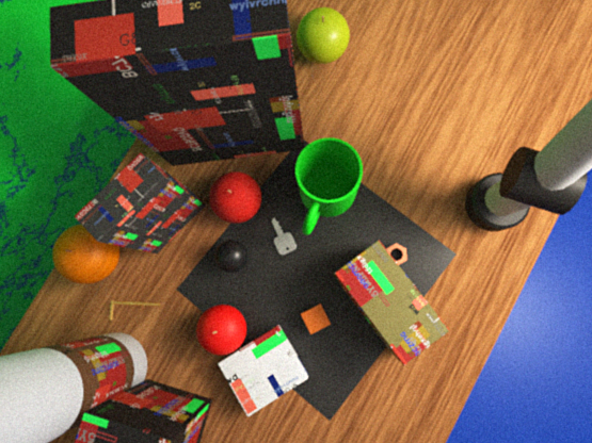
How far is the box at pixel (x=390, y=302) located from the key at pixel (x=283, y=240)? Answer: 16.9cm.
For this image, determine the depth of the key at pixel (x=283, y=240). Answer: 58.4cm.
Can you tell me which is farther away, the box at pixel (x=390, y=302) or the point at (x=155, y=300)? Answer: The point at (x=155, y=300).
